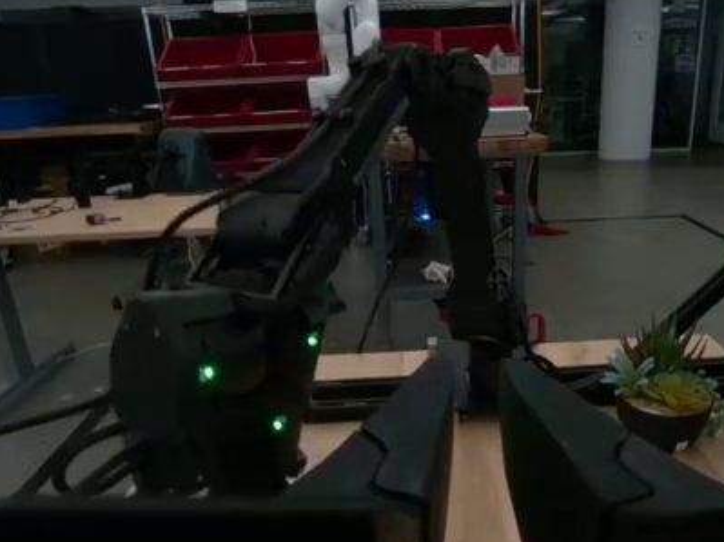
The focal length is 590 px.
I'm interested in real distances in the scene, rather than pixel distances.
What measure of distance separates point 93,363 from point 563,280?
2.698m

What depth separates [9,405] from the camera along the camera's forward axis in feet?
9.361

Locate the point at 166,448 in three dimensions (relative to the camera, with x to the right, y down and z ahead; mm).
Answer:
(-107, 98, 335)

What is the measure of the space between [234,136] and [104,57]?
1206 mm

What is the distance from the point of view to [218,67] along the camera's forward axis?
5016 mm

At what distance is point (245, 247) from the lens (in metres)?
0.374

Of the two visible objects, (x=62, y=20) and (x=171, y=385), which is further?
(x=62, y=20)

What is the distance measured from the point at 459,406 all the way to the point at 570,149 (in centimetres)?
568.2

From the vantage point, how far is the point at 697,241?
4123mm

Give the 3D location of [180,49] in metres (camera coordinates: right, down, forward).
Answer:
(-1.458, -1.803, 5.027)

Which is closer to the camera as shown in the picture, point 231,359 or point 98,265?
point 231,359

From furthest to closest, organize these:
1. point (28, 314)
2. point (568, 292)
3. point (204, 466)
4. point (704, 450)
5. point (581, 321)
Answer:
point (28, 314), point (568, 292), point (581, 321), point (704, 450), point (204, 466)

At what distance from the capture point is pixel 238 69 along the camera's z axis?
500.7 centimetres

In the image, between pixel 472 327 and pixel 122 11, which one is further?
pixel 122 11

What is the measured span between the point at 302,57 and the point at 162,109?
1248mm

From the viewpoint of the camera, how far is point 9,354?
297.5 cm

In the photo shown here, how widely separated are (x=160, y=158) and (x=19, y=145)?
93.68 inches

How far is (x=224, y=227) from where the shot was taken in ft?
1.264

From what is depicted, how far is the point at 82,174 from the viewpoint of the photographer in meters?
3.127

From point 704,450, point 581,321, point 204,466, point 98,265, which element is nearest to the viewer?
point 204,466

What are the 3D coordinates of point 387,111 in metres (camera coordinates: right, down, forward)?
(0.020, -0.120, 0.444)

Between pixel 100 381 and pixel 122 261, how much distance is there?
2.130 meters

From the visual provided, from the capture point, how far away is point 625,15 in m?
5.354
